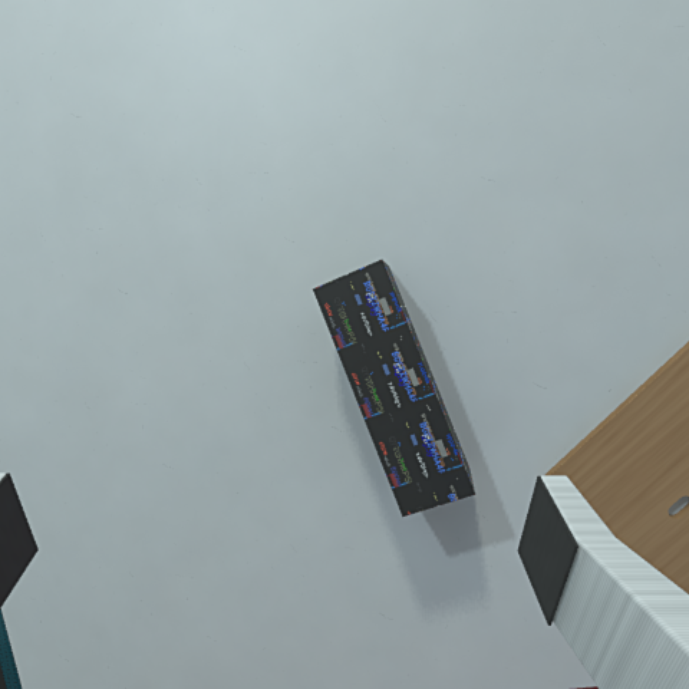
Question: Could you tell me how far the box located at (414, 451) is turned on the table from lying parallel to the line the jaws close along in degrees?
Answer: 67

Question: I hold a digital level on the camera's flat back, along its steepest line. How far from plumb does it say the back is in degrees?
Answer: 79

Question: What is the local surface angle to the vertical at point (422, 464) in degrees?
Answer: 90

